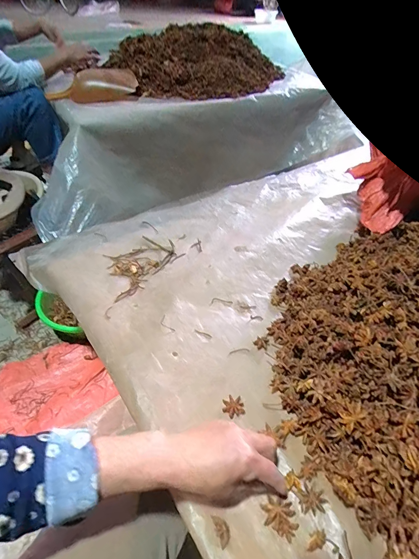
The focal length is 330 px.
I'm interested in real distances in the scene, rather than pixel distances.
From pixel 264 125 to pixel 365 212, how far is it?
0.808m

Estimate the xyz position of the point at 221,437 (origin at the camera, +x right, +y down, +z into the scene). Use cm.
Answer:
(1.2, 15.9, 33.1)

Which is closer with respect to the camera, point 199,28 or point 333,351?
point 333,351

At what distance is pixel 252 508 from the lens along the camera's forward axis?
36.7cm

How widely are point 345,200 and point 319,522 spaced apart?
715 millimetres

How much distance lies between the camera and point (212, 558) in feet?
1.088

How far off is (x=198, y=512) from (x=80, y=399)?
2.194ft

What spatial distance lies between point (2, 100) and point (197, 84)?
763 mm

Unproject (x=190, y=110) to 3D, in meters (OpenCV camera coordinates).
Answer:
(-0.069, -0.620, 1.206)

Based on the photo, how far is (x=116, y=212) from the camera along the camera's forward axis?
1.089 meters

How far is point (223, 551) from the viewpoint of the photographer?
0.335m

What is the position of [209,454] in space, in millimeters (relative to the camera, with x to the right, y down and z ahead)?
(0, 169, 320)

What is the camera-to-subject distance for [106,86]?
123.9 cm

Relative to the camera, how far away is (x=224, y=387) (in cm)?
46.7

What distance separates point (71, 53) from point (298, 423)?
1.611 metres

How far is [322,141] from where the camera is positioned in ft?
4.697

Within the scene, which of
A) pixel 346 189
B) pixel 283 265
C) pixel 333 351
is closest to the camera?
pixel 333 351

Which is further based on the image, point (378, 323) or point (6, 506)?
point (378, 323)

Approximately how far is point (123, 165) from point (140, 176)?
0.079 metres

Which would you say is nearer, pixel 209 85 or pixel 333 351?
pixel 333 351

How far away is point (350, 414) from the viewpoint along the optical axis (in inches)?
15.08

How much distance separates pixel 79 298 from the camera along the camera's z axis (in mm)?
571

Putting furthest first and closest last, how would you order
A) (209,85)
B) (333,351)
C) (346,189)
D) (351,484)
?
(209,85) > (346,189) > (333,351) > (351,484)
